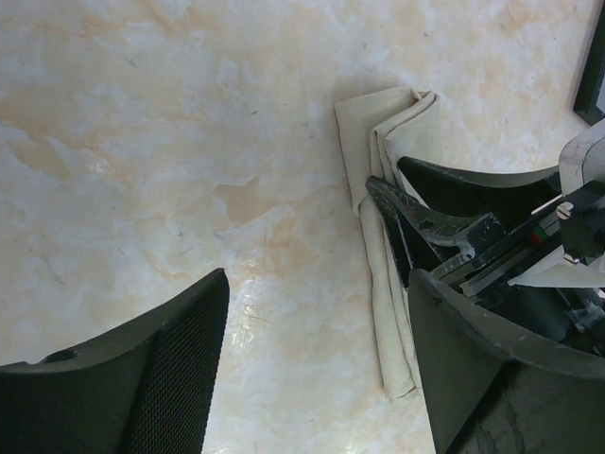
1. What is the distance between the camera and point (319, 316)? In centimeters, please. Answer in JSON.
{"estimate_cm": 31}
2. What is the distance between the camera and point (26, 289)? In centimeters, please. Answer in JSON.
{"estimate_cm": 22}
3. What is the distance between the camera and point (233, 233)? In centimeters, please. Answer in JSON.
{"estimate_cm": 27}
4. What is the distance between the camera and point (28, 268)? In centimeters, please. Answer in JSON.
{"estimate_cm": 22}
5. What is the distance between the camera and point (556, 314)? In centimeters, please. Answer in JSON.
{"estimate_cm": 18}
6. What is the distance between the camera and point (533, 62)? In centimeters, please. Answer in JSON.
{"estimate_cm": 40}
